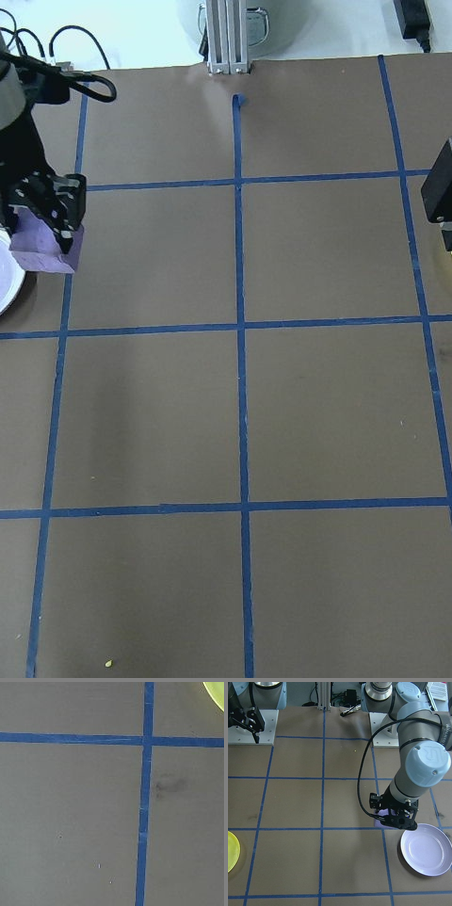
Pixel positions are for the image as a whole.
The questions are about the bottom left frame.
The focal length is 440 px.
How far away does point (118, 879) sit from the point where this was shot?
It's about 497 mm away.

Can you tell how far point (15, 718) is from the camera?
About 481 mm from the camera.

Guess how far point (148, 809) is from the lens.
About 491 mm.

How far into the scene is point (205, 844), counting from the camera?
That's 495 mm.

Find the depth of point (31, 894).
Somewhere near 497 mm.

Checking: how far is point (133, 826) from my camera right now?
492 mm.

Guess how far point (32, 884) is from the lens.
The depth is 496 mm.

